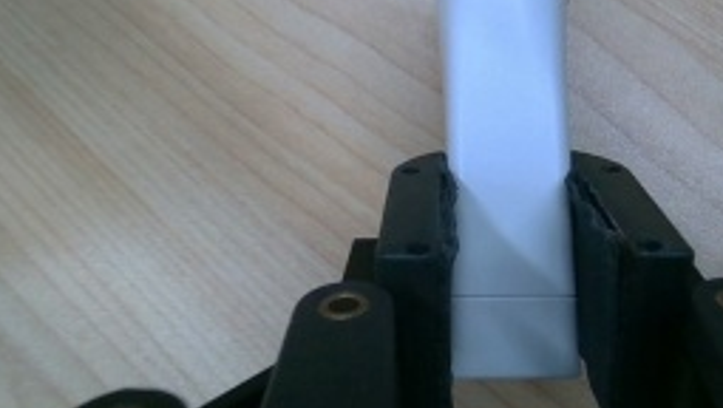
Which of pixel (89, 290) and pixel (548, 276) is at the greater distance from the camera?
Pixel (89, 290).
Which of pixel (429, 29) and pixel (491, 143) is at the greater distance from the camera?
Pixel (429, 29).
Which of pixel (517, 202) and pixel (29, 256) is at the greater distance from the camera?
Pixel (29, 256).
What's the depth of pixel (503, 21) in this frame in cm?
7.8 cm.
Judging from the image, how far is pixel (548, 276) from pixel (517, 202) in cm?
1.0 cm.
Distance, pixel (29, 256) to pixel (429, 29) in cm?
9.6 cm.
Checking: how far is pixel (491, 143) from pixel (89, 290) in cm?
9.4 cm.
